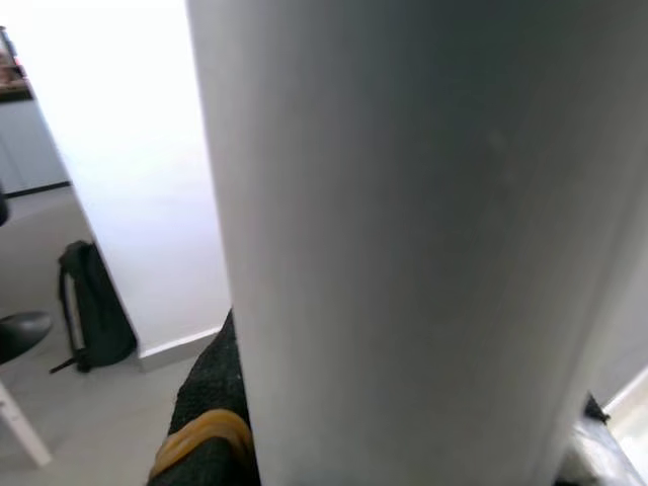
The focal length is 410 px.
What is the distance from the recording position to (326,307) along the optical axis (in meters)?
0.060

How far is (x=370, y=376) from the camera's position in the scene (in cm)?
6.3

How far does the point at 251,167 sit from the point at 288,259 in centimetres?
1.5

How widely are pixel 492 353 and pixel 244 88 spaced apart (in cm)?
5.3

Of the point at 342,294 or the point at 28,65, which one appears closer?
the point at 342,294

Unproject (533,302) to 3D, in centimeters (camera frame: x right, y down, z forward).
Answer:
(3.0, 0.9, 5.9)

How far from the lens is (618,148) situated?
60 mm

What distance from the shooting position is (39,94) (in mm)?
871

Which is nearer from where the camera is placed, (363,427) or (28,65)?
(363,427)

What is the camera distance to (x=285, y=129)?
0.186ft

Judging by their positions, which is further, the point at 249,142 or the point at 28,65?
the point at 28,65

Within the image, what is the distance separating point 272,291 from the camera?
2.52 inches

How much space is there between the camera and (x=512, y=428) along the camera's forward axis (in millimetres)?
67

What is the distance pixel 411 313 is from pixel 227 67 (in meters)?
0.046

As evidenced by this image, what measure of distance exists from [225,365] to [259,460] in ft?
0.057

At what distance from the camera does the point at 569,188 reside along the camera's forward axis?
2.25 inches

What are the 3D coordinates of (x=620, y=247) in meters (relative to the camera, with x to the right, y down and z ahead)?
(0.047, 0.001, 0.066)

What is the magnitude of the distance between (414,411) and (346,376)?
1.3 centimetres

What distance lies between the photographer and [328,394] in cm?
6.7

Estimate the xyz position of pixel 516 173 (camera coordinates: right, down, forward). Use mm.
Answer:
(26, -9, 56)
